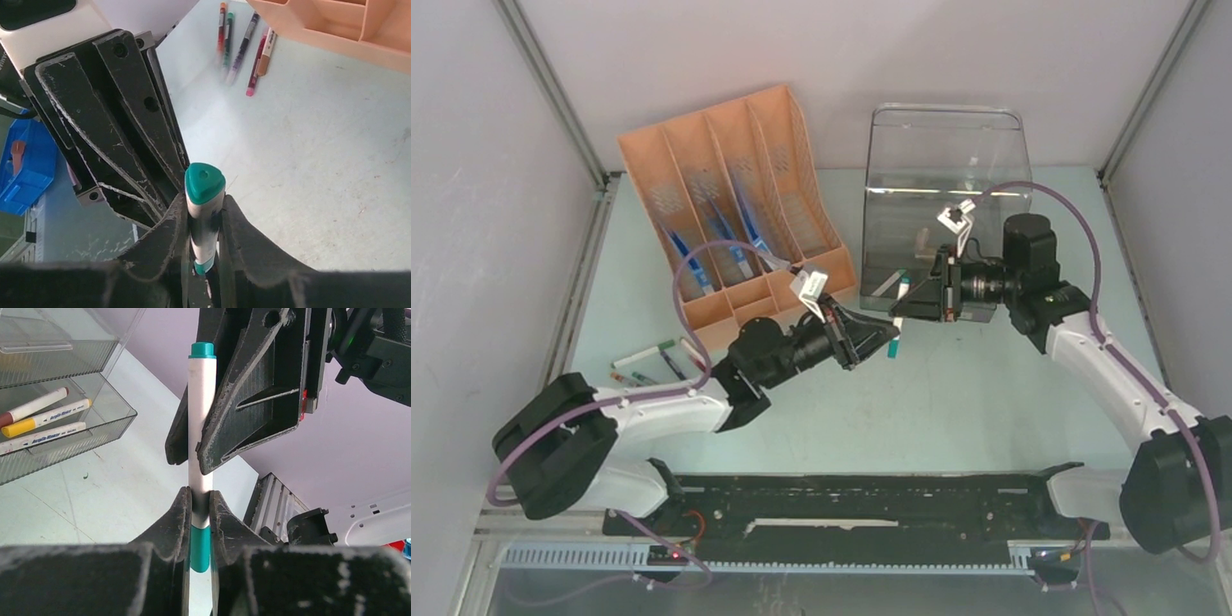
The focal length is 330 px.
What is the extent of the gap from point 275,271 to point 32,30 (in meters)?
0.18

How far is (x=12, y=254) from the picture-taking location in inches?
33.96

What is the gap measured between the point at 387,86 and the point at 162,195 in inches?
12.00

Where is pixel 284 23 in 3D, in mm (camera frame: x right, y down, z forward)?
(103, -171, 430)

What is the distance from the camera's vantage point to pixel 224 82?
0.54 metres

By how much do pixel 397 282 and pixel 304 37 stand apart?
44.6 cm

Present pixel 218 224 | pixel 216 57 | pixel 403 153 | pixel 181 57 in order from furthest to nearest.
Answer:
pixel 181 57 → pixel 216 57 → pixel 403 153 → pixel 218 224

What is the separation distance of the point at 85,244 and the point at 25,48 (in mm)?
566

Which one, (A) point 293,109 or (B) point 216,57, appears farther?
(B) point 216,57

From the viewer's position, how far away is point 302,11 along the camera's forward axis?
392 millimetres

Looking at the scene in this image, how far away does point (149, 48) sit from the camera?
0.636 feet

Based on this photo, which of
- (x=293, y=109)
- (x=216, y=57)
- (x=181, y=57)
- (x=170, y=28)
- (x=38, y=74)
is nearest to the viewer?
(x=38, y=74)

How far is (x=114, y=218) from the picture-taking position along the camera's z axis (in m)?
0.62

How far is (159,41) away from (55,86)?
0.68 m

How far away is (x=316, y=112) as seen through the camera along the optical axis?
1.328 ft

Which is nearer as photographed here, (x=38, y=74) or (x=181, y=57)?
(x=38, y=74)

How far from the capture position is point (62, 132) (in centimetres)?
18.8

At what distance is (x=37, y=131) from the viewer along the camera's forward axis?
90.0 centimetres

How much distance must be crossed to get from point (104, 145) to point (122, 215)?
57 millimetres

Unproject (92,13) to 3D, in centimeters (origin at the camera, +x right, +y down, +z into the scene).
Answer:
(-6.3, -7.8, 18.4)

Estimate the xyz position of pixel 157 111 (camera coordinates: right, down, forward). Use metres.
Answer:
(-0.026, -0.023, 0.181)

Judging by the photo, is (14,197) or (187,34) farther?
(14,197)

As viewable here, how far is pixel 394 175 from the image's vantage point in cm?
32.1
